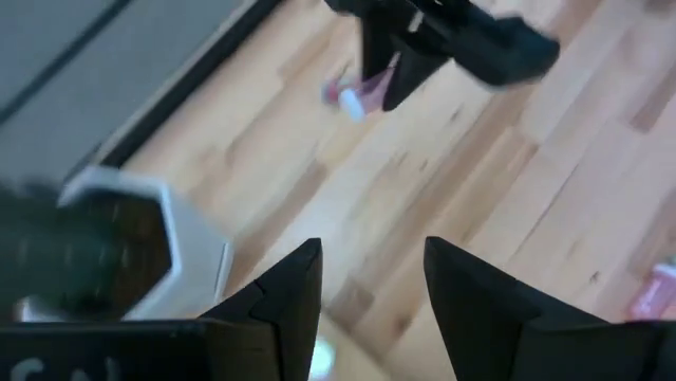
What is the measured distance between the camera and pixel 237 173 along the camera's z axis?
431 millimetres

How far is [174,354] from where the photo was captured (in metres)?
0.037

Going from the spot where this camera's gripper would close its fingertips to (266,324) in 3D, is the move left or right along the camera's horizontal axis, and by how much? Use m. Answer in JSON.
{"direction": "left", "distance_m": 0.023}

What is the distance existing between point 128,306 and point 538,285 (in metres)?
0.394

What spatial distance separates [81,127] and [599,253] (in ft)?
5.953

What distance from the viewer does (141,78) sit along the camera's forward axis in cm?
149.6

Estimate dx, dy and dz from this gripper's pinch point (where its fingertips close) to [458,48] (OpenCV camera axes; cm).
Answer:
(4.9, -9.3, 6.2)

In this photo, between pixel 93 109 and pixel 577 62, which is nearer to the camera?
pixel 577 62

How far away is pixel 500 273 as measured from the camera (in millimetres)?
78

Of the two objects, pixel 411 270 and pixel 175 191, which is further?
pixel 175 191

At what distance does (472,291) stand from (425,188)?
33.8 cm

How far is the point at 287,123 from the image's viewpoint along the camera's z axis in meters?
0.443

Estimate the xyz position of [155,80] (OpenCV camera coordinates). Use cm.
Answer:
(-81.2, -49.3, 148.5)

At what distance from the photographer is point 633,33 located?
16.95 inches

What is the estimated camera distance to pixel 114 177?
0.292 meters

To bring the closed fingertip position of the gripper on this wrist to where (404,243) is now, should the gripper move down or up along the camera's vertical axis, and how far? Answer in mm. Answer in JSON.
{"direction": "down", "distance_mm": 38}

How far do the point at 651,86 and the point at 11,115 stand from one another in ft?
7.113

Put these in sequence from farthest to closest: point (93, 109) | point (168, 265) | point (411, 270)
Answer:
point (93, 109) > point (411, 270) > point (168, 265)

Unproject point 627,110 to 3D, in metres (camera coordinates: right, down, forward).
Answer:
(0.343, -0.099, 0.405)

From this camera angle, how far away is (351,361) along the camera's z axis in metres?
0.319

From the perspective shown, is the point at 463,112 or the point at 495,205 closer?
the point at 495,205

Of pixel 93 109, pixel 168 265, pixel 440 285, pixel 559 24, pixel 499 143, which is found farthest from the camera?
pixel 93 109

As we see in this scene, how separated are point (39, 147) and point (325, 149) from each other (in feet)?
5.424

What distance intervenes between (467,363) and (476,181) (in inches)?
13.82

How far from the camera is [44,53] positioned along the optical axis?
1589mm

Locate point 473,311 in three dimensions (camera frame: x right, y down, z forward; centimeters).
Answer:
(2.9, 2.6, 7.4)

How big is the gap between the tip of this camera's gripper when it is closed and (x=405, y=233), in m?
0.290
